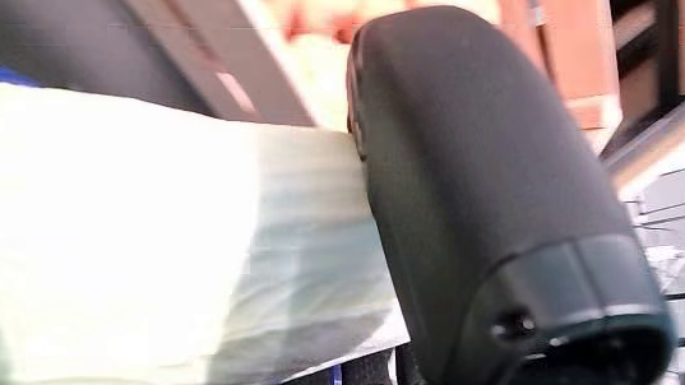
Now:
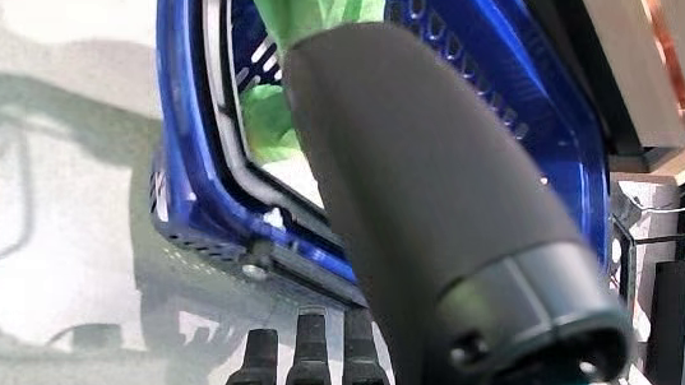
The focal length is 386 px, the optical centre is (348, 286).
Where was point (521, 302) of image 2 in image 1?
moved
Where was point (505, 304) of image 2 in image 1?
moved
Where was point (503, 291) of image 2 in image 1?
moved
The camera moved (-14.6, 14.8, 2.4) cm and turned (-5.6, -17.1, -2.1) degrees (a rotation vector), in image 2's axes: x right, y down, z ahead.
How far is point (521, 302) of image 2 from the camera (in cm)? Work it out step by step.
In image 1: it moved, so can't triangulate
Estimated depth ≈ 5.2 cm
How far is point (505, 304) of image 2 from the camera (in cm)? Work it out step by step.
In image 1: it moved, so can't triangulate
Estimated depth ≈ 5.2 cm
